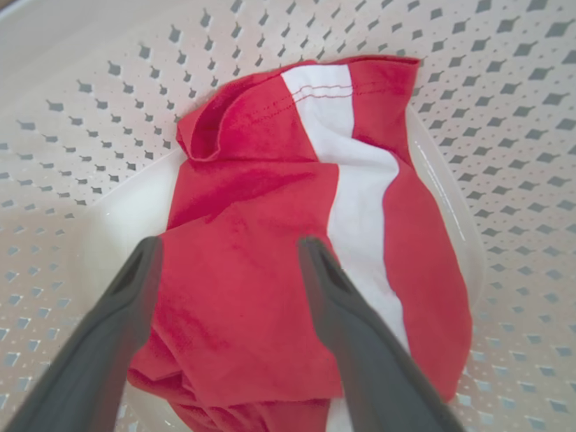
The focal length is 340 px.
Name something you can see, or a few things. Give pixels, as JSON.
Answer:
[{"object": "red fabric", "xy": [280, 235]}]

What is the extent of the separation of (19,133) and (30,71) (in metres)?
0.032

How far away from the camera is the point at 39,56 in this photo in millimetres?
94

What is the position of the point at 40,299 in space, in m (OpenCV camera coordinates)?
(-0.146, 0.051, 0.187)

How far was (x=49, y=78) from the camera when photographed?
104 millimetres

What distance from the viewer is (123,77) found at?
127mm

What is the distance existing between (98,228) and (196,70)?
123mm

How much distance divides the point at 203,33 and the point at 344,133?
8.6 centimetres

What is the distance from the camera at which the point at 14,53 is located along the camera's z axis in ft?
0.287

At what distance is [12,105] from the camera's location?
0.340 feet

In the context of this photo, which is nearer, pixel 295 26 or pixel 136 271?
pixel 136 271

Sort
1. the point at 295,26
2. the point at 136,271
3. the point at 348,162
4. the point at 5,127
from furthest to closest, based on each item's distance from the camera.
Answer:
the point at 348,162
the point at 295,26
the point at 5,127
the point at 136,271

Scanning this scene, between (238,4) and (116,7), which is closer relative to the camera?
(116,7)

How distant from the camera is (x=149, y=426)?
7.77 inches

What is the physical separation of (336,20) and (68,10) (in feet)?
0.370

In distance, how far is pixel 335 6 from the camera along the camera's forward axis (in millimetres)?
148

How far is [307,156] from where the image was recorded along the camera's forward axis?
0.183m

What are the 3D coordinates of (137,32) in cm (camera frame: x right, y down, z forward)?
(-5.2, -6.4, 11.1)
